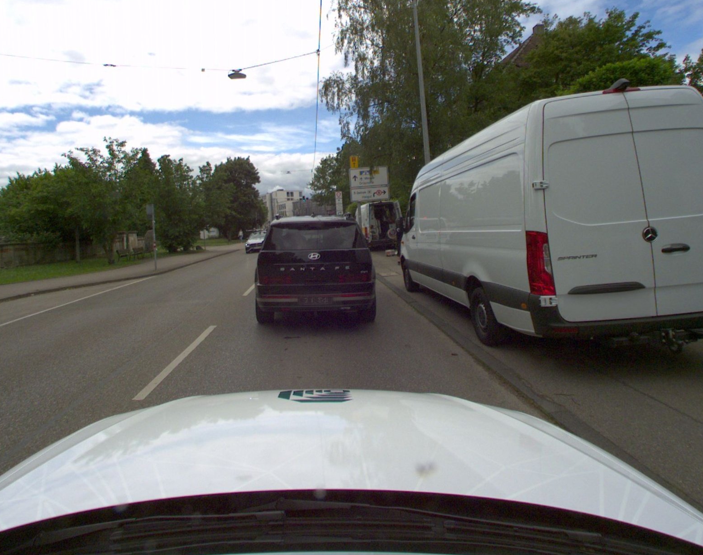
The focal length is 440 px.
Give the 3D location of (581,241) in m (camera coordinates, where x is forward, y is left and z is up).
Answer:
(4.13, -2.03, 0.34)

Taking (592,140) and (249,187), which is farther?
(249,187)

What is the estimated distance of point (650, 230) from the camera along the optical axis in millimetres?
4061

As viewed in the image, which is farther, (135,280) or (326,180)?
(326,180)

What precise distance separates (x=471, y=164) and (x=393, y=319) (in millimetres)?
2821

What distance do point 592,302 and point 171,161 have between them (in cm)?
3048

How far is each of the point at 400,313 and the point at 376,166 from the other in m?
18.5

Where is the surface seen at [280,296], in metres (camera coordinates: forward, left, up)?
(6.22, 1.01, -0.25)

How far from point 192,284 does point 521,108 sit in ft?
34.5

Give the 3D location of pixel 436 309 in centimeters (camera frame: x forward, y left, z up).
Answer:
(784, -142, -51)

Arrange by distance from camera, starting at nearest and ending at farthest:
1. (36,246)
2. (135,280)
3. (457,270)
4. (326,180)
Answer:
(457,270) → (135,280) → (36,246) → (326,180)

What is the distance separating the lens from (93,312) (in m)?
8.96

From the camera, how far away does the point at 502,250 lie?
4.75m

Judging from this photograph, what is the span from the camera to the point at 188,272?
694 inches

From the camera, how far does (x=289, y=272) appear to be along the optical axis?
6.25 m

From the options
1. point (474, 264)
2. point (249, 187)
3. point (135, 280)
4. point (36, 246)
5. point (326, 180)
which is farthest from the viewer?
point (326, 180)

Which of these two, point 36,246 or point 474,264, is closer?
point 474,264

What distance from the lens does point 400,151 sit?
19.5 metres

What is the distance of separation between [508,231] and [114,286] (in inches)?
548

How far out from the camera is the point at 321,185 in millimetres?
62455

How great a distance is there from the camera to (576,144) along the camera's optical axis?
4121 millimetres

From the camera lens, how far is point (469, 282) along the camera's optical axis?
613 cm

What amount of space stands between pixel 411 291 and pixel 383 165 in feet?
55.0
